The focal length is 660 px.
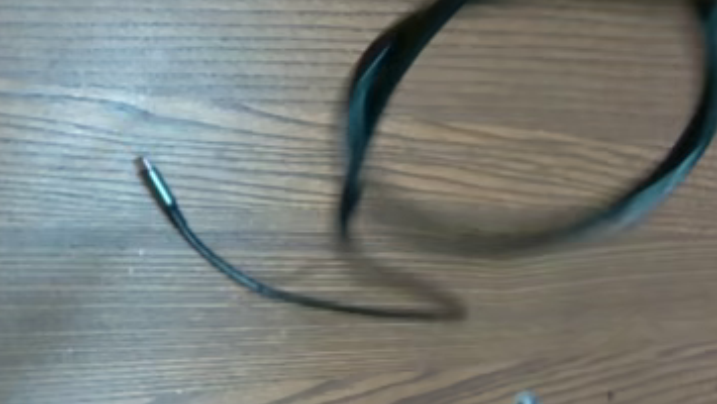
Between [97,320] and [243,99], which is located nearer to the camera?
[97,320]

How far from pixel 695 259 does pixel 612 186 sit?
0.377 feet

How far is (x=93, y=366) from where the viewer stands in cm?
32.9

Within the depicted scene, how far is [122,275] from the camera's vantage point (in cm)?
33.7

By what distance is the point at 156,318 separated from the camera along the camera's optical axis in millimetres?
346

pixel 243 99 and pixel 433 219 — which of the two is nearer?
pixel 243 99

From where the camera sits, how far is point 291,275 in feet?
1.270

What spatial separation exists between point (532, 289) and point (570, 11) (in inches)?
8.03

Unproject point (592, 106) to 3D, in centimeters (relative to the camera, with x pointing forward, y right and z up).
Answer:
(51.1, 17.2, 7.1)

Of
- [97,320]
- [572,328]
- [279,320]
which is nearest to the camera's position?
[97,320]

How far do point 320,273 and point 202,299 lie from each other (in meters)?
0.074

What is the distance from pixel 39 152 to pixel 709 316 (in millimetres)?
541

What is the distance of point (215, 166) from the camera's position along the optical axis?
363 mm

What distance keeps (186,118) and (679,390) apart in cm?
46.0

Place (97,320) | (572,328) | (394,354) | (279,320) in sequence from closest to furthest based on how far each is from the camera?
(97,320) < (279,320) < (394,354) < (572,328)

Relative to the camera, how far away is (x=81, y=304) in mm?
326

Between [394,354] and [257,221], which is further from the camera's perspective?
[394,354]

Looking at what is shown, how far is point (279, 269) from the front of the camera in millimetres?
383

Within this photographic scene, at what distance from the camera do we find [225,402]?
0.366m

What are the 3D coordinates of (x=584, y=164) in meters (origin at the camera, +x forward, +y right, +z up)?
(0.506, 0.165, 0.027)

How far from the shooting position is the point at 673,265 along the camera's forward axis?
1.831 feet

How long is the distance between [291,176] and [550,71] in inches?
8.55

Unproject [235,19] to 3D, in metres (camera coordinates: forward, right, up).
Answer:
(0.369, -0.070, 0.103)
